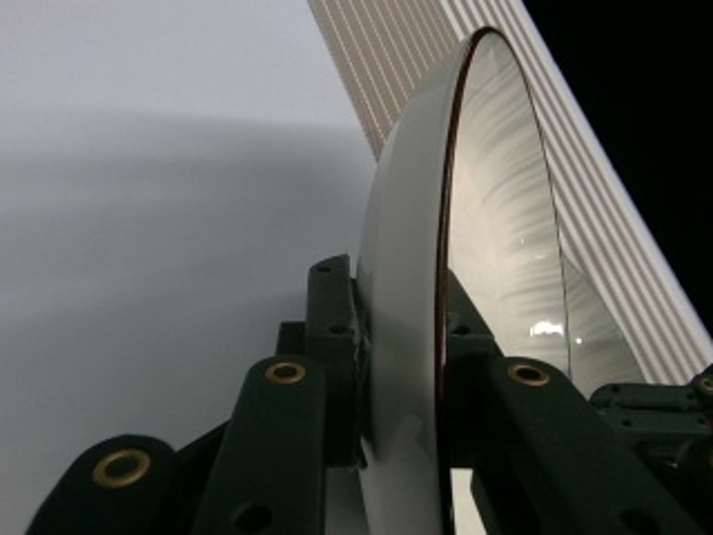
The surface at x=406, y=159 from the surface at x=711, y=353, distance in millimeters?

The distance separating the surface at x=406, y=159 and the surface at x=711, y=353 is roughly 463 millimeters.

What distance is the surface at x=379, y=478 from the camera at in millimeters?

The surface at x=379, y=478 appears at a camera distance of 81 millimeters.

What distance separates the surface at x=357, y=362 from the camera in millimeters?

The range from the camera to the surface at x=357, y=362 is 84 millimeters.

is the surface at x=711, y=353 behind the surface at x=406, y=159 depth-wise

Yes

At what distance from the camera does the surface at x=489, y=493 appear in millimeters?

The surface at x=489, y=493 has a depth from the camera of 71 millimeters.

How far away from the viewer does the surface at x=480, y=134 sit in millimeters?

Measured from the camera, the surface at x=480, y=134 is 200 millimeters away.

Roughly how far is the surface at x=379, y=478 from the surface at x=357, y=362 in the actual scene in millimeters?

The vector from the surface at x=379, y=478 to the surface at x=357, y=362 has a length of 19 millimeters.

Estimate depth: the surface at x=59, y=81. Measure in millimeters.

The depth of the surface at x=59, y=81 is 172 millimeters.

